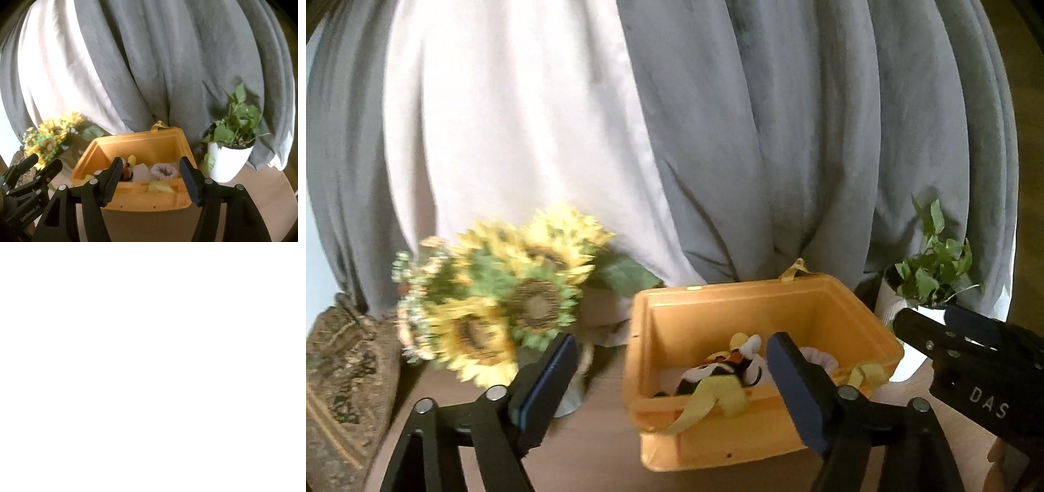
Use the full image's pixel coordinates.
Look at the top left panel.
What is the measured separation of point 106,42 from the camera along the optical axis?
225mm

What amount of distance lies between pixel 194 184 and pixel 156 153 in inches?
11.68

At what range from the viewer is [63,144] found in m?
0.280

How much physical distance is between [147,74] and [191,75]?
0.123 meters

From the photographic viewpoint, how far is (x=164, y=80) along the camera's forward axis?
32.6cm

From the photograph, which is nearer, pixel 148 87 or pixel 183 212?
pixel 183 212

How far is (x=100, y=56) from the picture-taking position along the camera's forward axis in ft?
0.857

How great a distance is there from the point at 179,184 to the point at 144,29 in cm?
37.9

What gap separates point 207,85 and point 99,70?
1.259 ft

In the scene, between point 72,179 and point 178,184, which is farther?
point 72,179

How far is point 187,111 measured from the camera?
311 mm

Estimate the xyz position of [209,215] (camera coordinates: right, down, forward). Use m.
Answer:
(0.033, 0.048, 0.044)

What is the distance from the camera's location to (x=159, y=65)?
11.91 inches

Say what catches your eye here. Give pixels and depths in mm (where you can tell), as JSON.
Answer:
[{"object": "yellow cloth strip", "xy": [160, 186], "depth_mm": 169}, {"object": "orange bin", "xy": [145, 143], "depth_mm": 348}, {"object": "white pot", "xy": [229, 162], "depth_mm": 220}, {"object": "white fluffy ring", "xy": [164, 171]}, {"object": "sunflower bouquet", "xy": [47, 141]}]

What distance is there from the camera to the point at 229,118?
0.786ft

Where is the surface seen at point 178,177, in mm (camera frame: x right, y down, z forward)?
(74, 132, 279)

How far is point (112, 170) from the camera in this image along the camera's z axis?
8.8cm

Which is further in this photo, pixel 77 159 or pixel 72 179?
pixel 77 159
